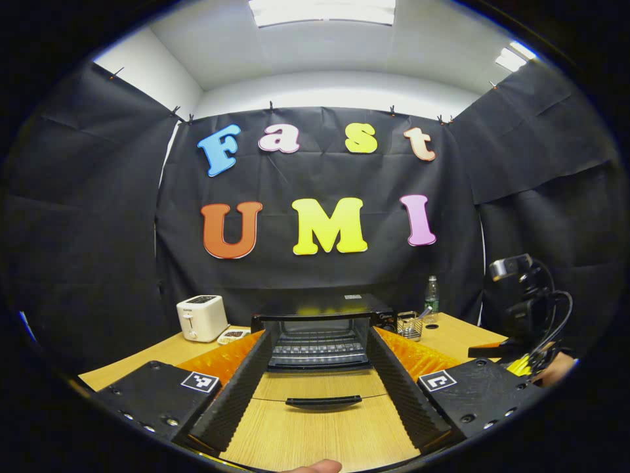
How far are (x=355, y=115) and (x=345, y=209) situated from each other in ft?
2.30

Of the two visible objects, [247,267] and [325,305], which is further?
[247,267]

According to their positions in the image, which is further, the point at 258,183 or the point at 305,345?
the point at 258,183

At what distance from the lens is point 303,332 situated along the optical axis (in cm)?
58.0

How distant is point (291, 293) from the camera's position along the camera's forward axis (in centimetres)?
83.1

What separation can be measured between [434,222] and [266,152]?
3.020ft

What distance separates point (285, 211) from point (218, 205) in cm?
31.7

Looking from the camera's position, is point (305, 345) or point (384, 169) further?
point (384, 169)

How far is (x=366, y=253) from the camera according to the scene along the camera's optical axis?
86.3 cm

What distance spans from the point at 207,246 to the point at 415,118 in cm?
151.7

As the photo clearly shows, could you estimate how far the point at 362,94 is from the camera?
1.16m

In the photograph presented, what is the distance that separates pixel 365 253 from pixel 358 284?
0.503 ft

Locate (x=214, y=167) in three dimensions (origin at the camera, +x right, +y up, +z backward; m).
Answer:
(-0.505, 0.391, -0.914)

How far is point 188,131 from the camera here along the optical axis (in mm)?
918

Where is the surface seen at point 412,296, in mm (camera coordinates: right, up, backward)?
(441, -308, -842)

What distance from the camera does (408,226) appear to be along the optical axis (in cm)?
88.4

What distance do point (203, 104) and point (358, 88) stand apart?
120.4cm

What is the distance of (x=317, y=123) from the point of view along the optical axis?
1.00m

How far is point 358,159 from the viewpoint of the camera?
3.233 feet

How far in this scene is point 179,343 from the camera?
492 mm

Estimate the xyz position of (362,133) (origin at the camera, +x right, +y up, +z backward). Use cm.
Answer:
(26.1, 66.0, -102.4)
